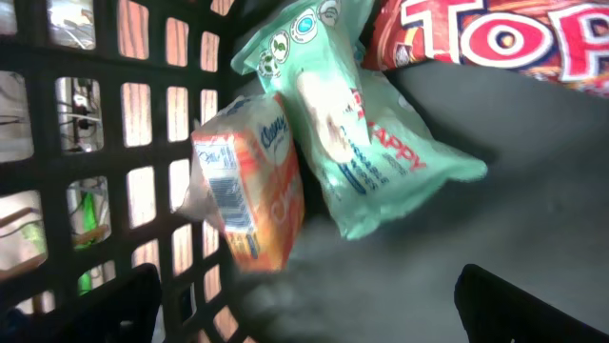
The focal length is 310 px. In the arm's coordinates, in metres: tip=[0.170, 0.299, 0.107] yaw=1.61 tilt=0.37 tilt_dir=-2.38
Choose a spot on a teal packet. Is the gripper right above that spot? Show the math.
Teal packet: at (377, 186)
Going straight down, the gripper lands at: (332, 225)
Offset right in the picture ≈ 0.020 m
Offset up in the picture ≈ 0.021 m
Picture right, in the arm's axes = (cos(yaw), sin(yaw)) = (cos(1.61), sin(1.61)) = (-0.039, 0.999)
Picture up, in the arm's axes = (-sin(yaw), cos(yaw)) = (-0.999, -0.039)
Move = offset right * picture right + offset up * picture up = 0.020 * (-0.039, 0.999) + 0.021 * (-0.999, -0.039) = (-0.022, 0.019) m
Target = tip + move = (0.170, 0.299) + (-0.022, 0.019) = (0.148, 0.318) m
Length of the move = sqrt((-0.022)^2 + 0.019^2) = 0.029 m
Lined up (within 0.02 m)? 0.029 >= 0.02, so no
